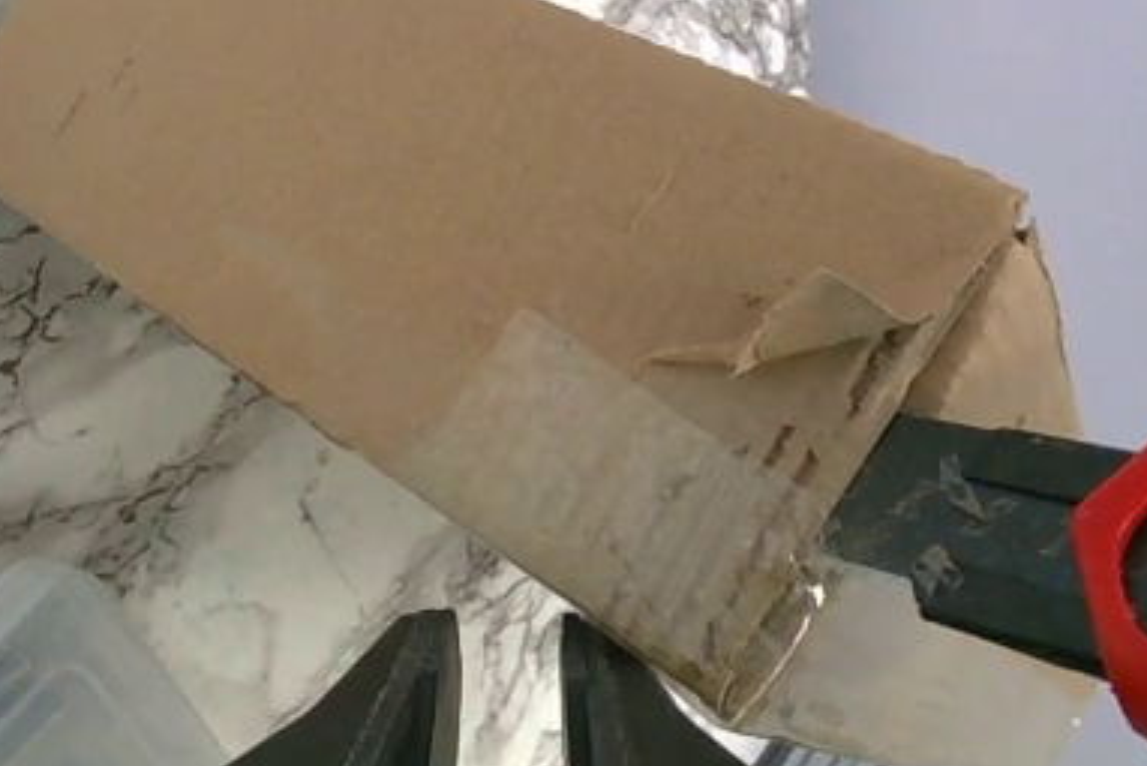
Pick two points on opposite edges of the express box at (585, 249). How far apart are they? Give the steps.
Real size ≈ 6.2 cm
Edges: (471, 536), (665, 51)
Apparent size = √((665 - 471)² + (536 - 51)²) = 522 px
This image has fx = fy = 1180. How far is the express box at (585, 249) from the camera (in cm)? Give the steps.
Depth = focal length × real size / apparent size = 1180 × 6.2 / 522 = 14.0 cm
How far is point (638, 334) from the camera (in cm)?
13.2
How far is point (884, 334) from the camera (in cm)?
11.8
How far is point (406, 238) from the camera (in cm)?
15.3
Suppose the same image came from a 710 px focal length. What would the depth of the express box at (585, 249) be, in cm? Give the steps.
Depth = focal length × real size / apparent size = 710 × 6.2 / 522 = 8.4 cm
